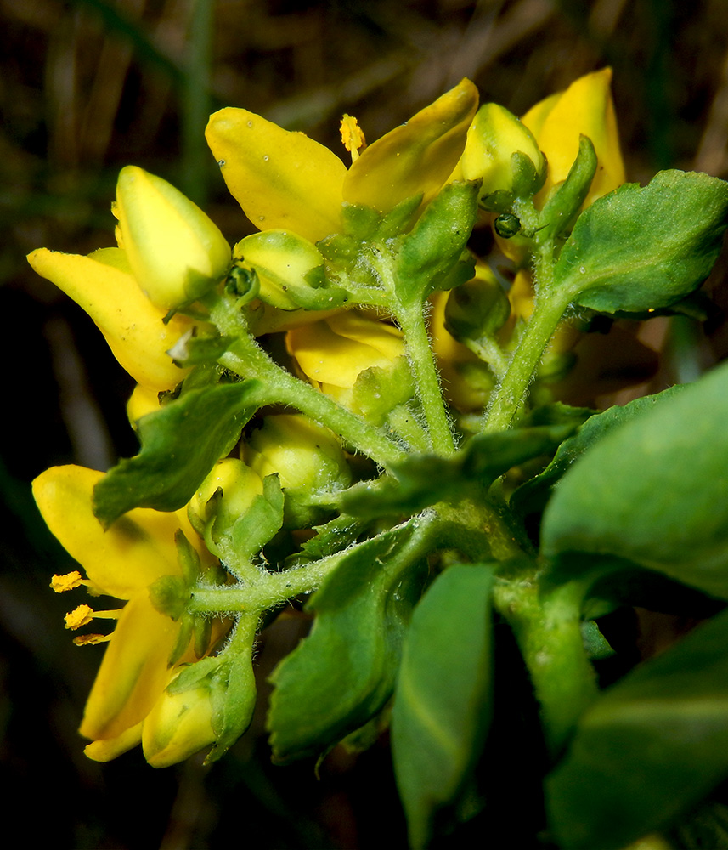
**Question:** How far does pixel (445, 128) lie from the point of view of this shot, in mm?
**Answer:** 62 millimeters.

**Question:** The green stem near (297, 388) — depth, in mm?
**Answer:** 61 millimeters.

**Question:** distance from camera to the yellow flower petal tip near (118, 311), in mm?
**Answer:** 63 millimeters.

**Question:** Under 20 millimeters from the camera, the small green leaflet near (348, 644)? Write 1 for yes and 0 for no.
**Answer:** 0

**Question:** How far away does the yellow flower near (120, 580) sit from the point where this was shot, in mm?
**Answer:** 63 millimeters.

**Question:** If I drew a straight line from the yellow flower petal tip near (118, 311) to the yellow flower near (120, 580), how long would it be, in mm?
**Answer:** 13 millimeters.

**Question:** Range to pixel (171, 277), in mm?
**Answer:** 60 millimeters.

**Question:** I want to know how far the unopened bud near (168, 240) is from the camera. Give it in mm.
**Answer:** 59 millimeters.

